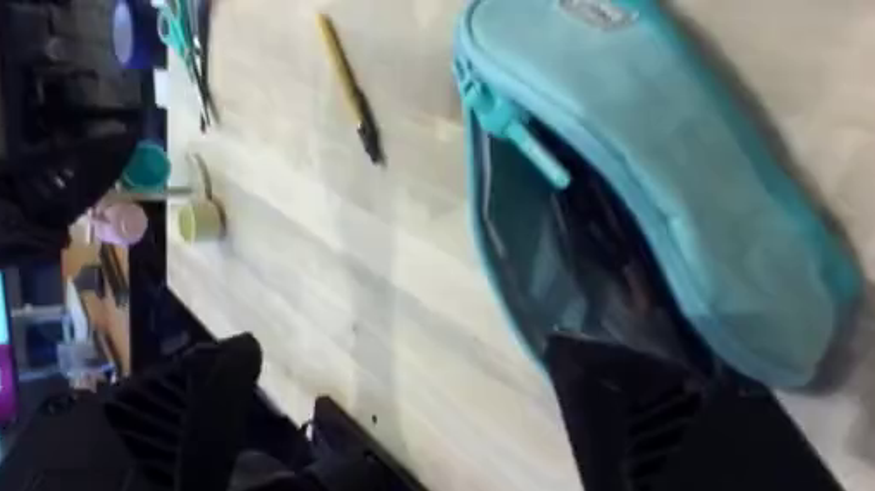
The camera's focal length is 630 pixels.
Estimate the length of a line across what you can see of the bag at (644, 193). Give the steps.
Physical size: about 14.0 cm
Edge pixels: (471, 193), (805, 193)
Apparent size = 805 - 471 = 334 px
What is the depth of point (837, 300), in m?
0.25
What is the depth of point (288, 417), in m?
0.70
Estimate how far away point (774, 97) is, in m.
0.28
